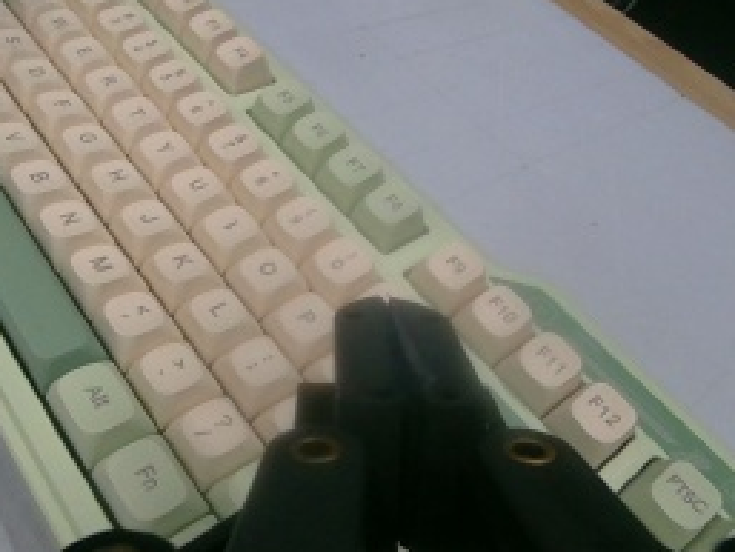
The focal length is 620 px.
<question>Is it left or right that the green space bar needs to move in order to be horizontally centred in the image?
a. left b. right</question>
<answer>b.</answer>
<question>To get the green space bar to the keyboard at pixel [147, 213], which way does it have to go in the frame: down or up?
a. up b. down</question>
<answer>a.</answer>
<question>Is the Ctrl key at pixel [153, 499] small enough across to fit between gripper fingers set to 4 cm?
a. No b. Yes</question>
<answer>b.</answer>
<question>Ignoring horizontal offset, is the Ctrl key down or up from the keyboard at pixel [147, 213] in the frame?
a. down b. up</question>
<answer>a.</answer>
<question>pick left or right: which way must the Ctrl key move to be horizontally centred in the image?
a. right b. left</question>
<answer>a.</answer>
